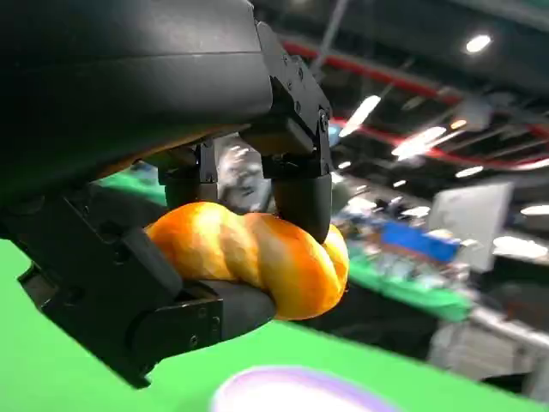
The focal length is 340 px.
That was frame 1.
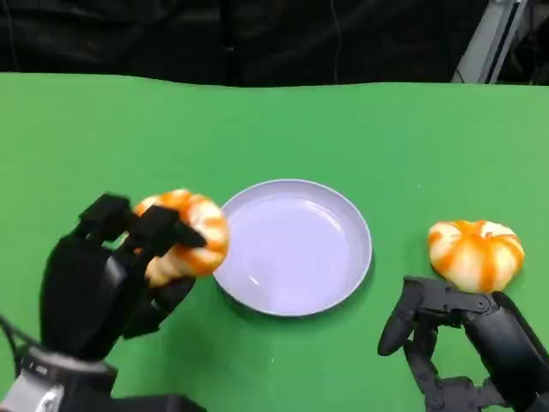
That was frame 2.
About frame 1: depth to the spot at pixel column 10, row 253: 0.49 m
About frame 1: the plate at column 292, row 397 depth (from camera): 0.30 m
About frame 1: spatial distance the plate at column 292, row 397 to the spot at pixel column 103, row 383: 0.16 m
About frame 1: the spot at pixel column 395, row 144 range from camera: 5.29 m
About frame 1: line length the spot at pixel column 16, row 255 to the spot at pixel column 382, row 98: 4.77 m
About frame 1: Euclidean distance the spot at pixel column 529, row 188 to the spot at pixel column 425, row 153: 1.49 m
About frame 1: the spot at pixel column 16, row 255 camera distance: 0.49 m
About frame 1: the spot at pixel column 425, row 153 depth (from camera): 5.23 m
